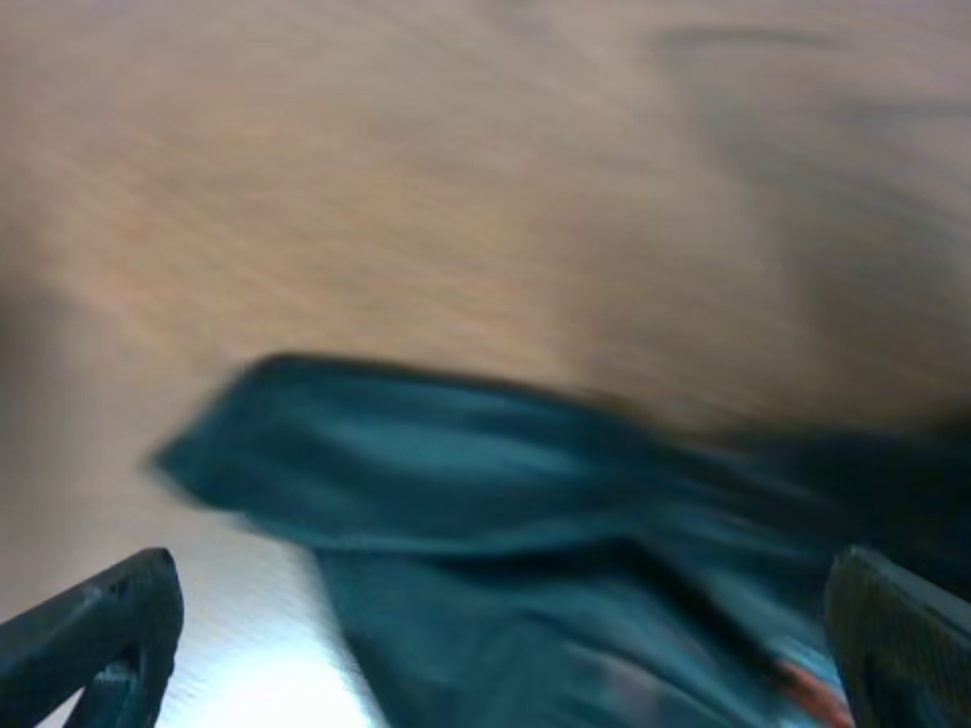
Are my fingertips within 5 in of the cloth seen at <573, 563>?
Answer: No
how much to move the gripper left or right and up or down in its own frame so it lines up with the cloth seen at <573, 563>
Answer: 1.2 in right, then 4.5 in down
